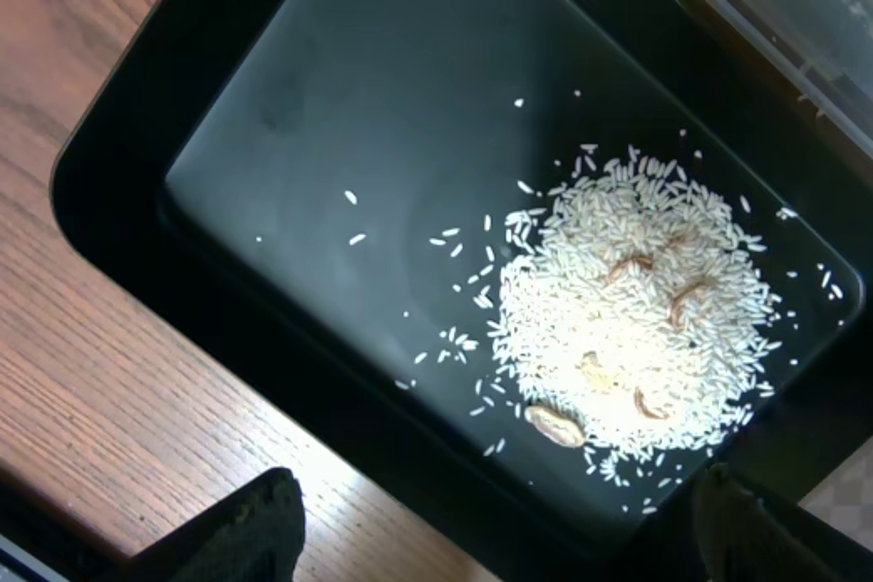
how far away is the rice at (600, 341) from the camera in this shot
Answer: Around 217 mm.
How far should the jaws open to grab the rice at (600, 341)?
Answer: 104 mm wide.
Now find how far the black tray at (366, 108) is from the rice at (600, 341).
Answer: ~128 mm
